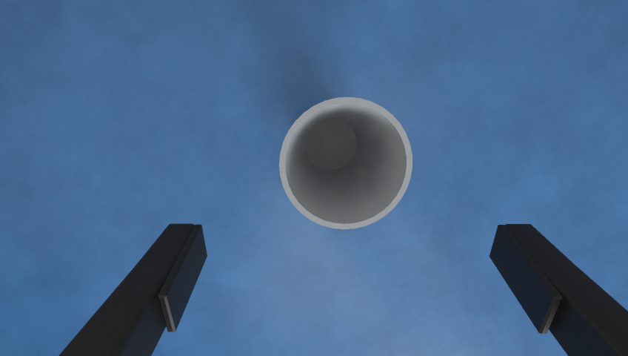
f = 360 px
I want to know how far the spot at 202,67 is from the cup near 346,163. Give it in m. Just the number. 0.13
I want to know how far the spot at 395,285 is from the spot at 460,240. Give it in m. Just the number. 0.07
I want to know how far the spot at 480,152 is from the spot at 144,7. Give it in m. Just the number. 0.28
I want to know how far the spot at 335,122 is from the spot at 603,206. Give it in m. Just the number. 0.24
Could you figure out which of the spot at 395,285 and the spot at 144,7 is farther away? spot at 395,285
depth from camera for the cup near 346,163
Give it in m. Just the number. 0.29
